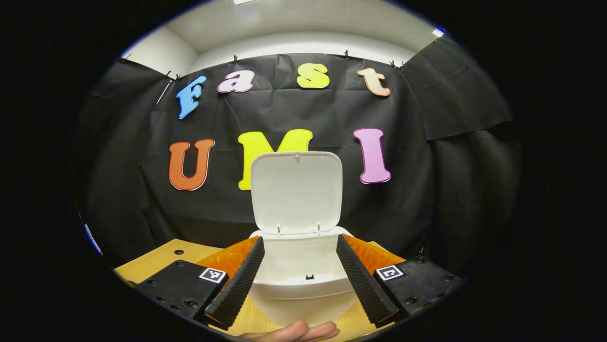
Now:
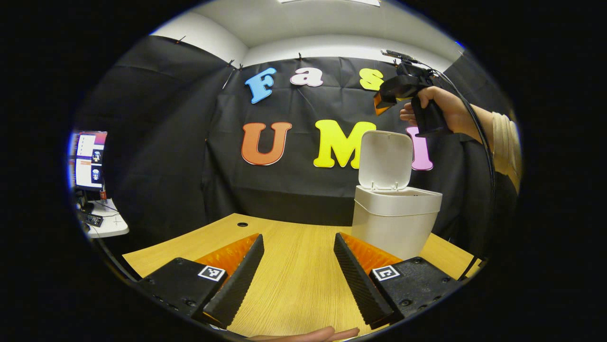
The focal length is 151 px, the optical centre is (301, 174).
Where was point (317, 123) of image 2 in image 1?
[240, 138]
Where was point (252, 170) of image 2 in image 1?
[180, 196]
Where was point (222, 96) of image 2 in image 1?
[154, 113]
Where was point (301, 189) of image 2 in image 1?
[227, 217]
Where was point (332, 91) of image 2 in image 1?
[262, 96]
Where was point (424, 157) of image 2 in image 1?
[378, 166]
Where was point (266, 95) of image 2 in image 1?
[192, 108]
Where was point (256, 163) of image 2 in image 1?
[182, 188]
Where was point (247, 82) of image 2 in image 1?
[178, 95]
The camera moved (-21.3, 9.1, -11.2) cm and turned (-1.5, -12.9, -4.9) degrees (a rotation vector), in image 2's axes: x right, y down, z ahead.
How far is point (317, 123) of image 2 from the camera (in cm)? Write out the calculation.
In image 1: (240, 138)
Lens distortion: too large to triangulate
Estimated depth ~ 84.4 cm
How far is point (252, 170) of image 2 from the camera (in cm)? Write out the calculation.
In image 1: (180, 196)
Lens distortion: too large to triangulate
Estimated depth ~ 85.1 cm
